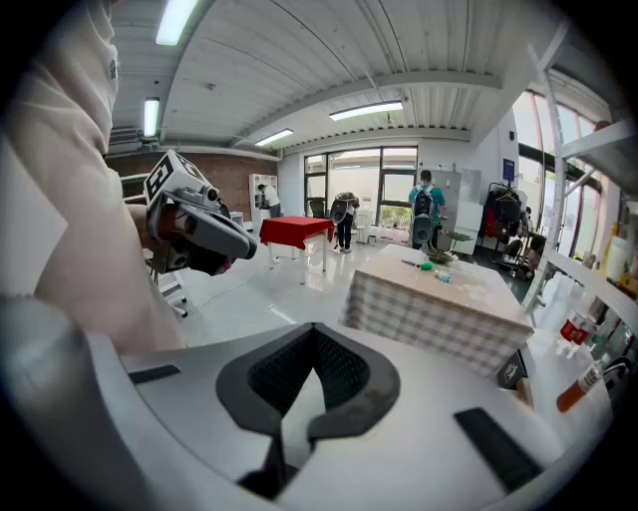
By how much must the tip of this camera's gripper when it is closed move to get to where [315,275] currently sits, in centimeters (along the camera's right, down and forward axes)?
(-0.3, 30.5, 211.1)

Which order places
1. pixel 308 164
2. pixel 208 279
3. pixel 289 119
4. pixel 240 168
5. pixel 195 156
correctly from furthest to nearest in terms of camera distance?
pixel 308 164 > pixel 240 168 > pixel 195 156 > pixel 289 119 > pixel 208 279

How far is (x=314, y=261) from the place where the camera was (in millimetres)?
2700

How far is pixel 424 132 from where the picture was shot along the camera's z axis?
238.0cm

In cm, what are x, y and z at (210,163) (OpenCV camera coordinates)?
(-294.4, -248.1, 335.9)

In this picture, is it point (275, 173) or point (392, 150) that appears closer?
point (392, 150)

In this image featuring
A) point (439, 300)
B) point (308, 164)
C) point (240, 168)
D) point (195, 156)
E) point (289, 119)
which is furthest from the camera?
point (308, 164)

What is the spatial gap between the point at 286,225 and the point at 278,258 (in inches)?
42.44

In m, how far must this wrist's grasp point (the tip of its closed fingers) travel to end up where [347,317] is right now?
0.755

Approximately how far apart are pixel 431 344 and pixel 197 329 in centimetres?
175.1

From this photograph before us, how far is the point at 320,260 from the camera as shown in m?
2.731

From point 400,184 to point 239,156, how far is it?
4762mm

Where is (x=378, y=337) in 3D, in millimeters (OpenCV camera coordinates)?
(317, 439, 678)

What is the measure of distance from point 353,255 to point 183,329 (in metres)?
2.868

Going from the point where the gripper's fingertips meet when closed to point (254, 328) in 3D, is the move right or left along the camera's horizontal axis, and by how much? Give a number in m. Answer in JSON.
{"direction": "left", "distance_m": 0.552}

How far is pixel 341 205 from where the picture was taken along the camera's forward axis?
267.3cm

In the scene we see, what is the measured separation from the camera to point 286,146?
14.593 feet

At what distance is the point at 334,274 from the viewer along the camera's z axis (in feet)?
7.366

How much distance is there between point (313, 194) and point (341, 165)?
1379 millimetres

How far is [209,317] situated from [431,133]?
496.0 centimetres

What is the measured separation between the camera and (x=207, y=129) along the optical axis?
2497 millimetres

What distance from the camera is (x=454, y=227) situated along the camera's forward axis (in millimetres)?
2409

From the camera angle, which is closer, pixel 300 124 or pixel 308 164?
pixel 300 124

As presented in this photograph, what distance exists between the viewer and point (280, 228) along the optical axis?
1.886 meters

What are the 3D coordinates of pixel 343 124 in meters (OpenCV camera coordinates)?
(0.644, -3.010, 2.910)

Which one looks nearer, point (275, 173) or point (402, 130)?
point (402, 130)

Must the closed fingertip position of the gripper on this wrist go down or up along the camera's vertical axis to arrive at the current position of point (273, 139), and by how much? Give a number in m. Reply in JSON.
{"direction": "up", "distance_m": 2.691}
